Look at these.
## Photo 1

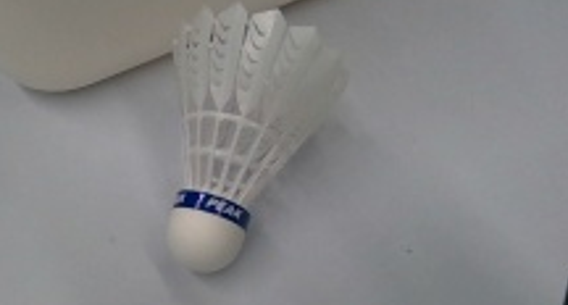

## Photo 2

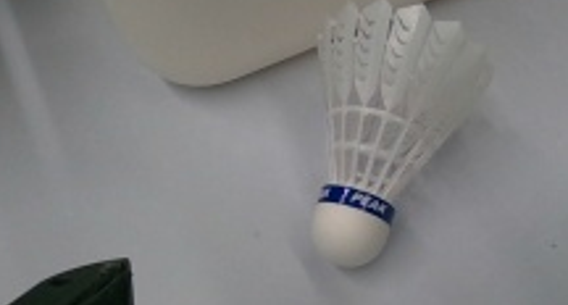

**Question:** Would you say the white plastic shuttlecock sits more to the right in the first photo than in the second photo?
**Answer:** No

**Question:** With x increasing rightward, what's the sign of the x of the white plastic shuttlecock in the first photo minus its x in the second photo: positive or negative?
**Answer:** Negative

